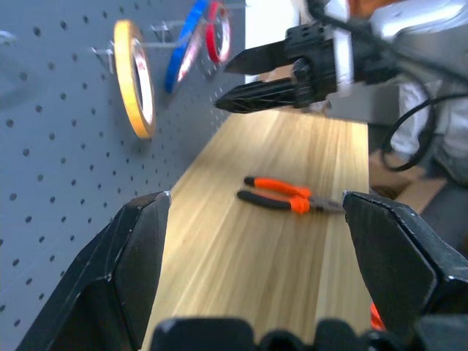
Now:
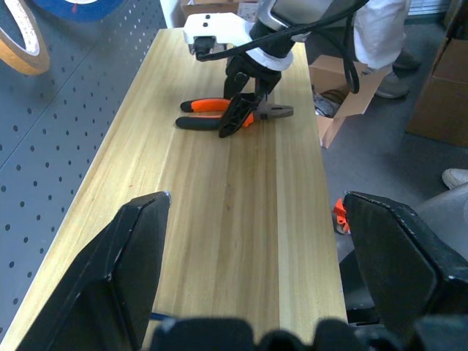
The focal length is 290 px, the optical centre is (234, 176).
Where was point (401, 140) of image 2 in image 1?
hidden
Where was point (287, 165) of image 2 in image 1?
[333, 262]
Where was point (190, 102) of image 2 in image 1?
[253, 178]
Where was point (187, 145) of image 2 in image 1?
[242, 218]
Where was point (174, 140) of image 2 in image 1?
[231, 209]
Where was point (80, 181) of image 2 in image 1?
hidden
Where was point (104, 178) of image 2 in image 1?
hidden
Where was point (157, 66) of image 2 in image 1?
[230, 137]
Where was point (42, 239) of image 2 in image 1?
hidden
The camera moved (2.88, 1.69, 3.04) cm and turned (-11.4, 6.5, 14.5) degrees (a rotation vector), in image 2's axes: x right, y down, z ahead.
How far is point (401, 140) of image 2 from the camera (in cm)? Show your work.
Same point in image 1: hidden, so can't triangulate
Depth by eye ≈ 111.4 cm
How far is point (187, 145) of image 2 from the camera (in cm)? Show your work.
Same point in image 1: (242, 218)
Lens distortion: small
With the camera's turn undone = (242, 218) rotated by (11.4, -6.5, -14.5) degrees = (212, 161)
Disparity in x = 212 - 187 = 25 px
Pixels from centre = 212 - 234 = -22 px
Depth = (focal length * move right - pixels from centre * move ahead) / disparity = (290 * 2.88 - (-22) * 3.04) / 25 = (835.2 - (-66.88)) / 25 = 902.08 / 25 = 36.1 cm
